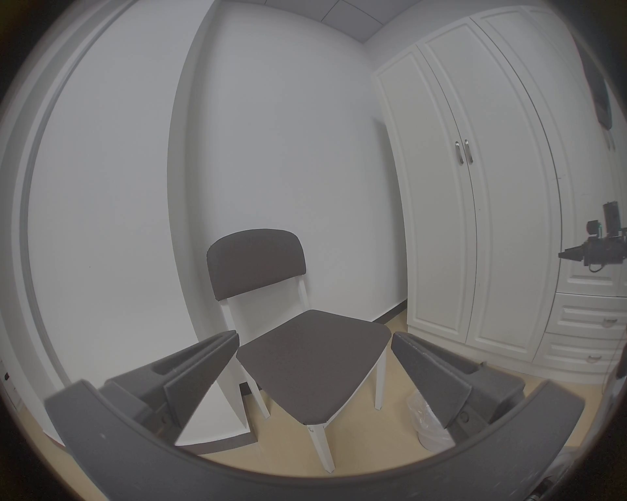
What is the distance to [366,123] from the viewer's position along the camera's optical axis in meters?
1.043

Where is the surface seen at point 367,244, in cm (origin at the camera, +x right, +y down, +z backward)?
(34.4, -4.4, -105.6)

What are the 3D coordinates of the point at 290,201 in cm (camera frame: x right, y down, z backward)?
(-11.0, -23.9, -79.1)

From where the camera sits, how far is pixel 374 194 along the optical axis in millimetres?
1081

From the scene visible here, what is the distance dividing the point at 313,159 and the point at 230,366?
1.129 metres

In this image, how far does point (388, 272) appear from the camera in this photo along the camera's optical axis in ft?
3.895

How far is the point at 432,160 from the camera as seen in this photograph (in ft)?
2.227

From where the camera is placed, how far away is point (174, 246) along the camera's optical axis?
0.356 m

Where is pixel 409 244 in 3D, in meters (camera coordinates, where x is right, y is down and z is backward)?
(0.564, -0.040, -0.907)

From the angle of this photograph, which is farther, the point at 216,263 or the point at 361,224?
the point at 361,224

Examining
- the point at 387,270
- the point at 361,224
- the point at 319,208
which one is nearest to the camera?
the point at 319,208

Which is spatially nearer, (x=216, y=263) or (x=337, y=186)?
(x=216, y=263)

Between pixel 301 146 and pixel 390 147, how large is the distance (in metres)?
0.851

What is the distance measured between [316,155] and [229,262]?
723mm

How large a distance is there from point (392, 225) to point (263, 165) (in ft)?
3.197

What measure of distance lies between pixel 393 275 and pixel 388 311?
0.933ft

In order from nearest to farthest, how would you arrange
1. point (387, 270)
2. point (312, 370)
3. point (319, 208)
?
point (312, 370)
point (319, 208)
point (387, 270)

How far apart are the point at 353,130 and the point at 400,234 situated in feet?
2.766

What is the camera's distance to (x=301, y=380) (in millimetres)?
330

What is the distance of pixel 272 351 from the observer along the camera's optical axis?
45.3cm

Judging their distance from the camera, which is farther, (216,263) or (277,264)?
(277,264)

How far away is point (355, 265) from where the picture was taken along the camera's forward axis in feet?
3.314

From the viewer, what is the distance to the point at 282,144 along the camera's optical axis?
0.753 m
